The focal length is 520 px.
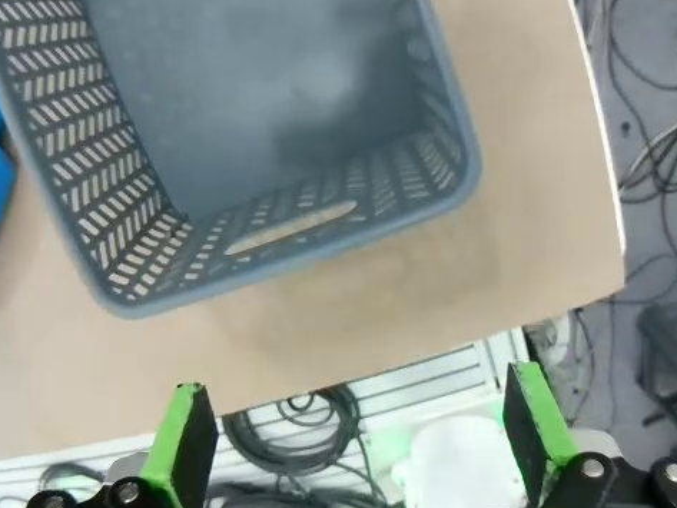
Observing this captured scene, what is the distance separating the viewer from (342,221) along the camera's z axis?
0.881 ft

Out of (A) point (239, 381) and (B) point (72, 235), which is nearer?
(B) point (72, 235)

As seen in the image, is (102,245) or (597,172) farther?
(597,172)

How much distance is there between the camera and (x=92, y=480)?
724 mm

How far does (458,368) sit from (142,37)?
0.492 m

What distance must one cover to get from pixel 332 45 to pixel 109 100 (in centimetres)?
16.0

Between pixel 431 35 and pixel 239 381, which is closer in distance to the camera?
pixel 431 35

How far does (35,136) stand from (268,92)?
0.158 metres

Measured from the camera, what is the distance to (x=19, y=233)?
40.0 cm

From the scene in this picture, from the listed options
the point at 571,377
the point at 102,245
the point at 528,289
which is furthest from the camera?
the point at 571,377

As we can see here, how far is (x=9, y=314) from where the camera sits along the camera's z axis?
436 millimetres

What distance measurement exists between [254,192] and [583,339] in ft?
4.516

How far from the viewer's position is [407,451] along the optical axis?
2.170 ft

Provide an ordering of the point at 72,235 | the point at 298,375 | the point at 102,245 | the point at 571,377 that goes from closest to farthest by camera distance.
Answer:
the point at 72,235 → the point at 102,245 → the point at 298,375 → the point at 571,377

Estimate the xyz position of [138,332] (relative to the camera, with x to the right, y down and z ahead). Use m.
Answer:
(-0.177, 0.069, 0.432)

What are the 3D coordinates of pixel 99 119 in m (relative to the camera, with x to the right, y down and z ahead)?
(-0.161, -0.089, 0.315)

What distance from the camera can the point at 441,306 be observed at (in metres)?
0.405

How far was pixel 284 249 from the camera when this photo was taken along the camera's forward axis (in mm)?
267

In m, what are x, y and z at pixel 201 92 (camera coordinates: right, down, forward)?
(-0.097, -0.112, 0.344)

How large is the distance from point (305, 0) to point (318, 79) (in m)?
0.055

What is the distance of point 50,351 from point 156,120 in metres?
0.261

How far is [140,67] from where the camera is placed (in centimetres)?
33.7

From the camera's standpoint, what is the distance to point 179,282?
0.930ft
